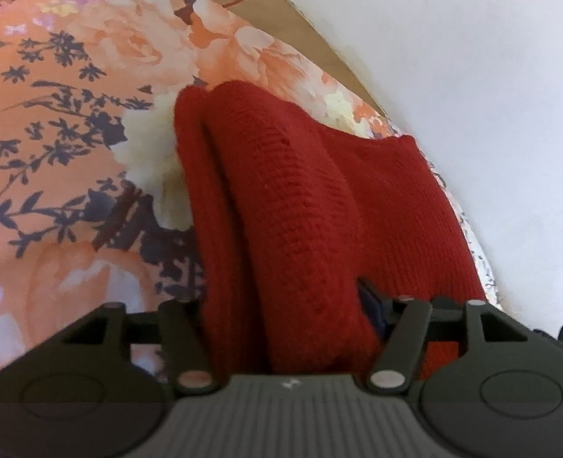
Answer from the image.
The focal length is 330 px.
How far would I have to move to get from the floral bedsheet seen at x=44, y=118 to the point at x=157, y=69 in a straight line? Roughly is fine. It's about 11cm.
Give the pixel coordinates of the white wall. x=508, y=87
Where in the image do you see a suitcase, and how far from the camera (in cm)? I can't answer that: there isn't a suitcase in the photo.
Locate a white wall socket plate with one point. I can't see the white wall socket plate here.
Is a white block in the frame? no
